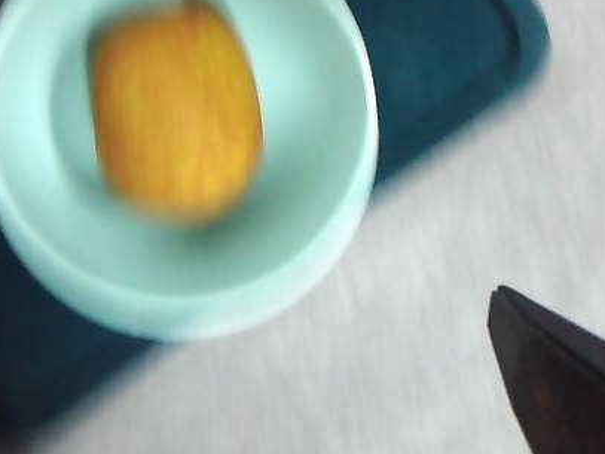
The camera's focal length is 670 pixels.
With depth held fixed, what translation aligns the gripper with the teal-green bowl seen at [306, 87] (inches)? The planar move that aligns the end effector with the teal-green bowl is 0.9in right and 0.2in up.
The golden oval fruit: lateral and vertical shift needed to align the TCP (inches)? The alignment correction needed for the golden oval fruit in the end effector's frame is 0.9in left and 0.2in up.
how far ahead of the gripper tips is the golden oval fruit along its axis
[inches] The axial distance from the jaws to the golden oval fruit is 4.3in.
Suppose you drive the end effector forward by 10in. Would you still come up short of the teal-green bowl? Answer yes or no. no
